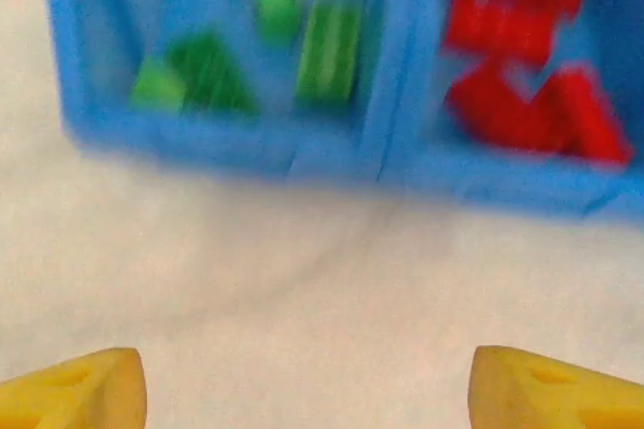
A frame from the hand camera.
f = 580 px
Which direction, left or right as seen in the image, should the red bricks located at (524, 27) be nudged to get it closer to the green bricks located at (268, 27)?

left

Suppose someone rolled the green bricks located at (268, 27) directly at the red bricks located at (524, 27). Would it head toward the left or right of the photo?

right

